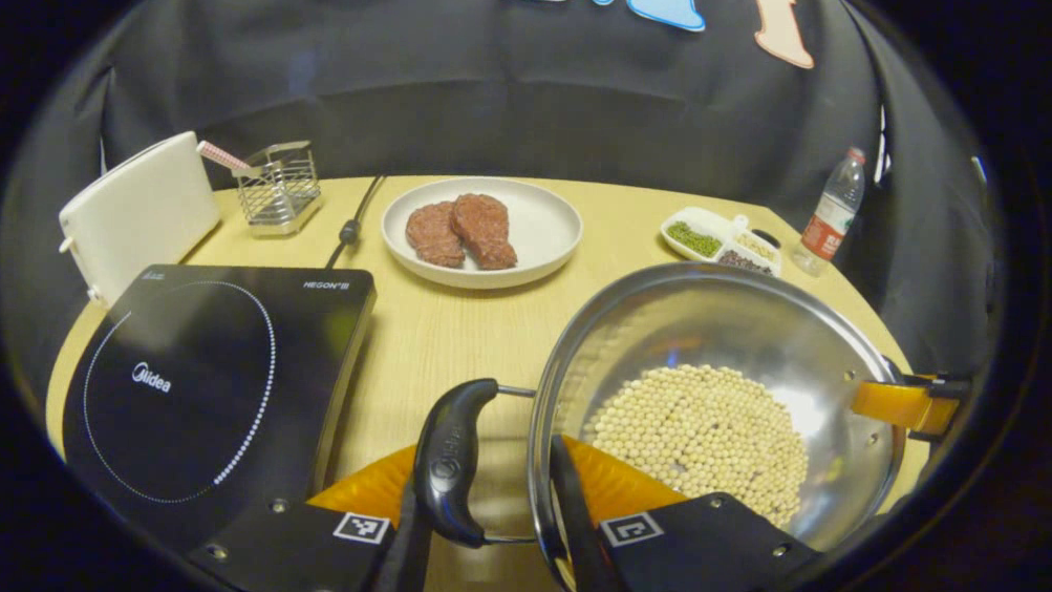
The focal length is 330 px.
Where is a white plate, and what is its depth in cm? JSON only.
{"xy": [544, 222], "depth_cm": 39.3}
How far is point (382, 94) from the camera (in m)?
0.43
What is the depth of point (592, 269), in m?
0.34
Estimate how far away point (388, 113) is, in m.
0.46
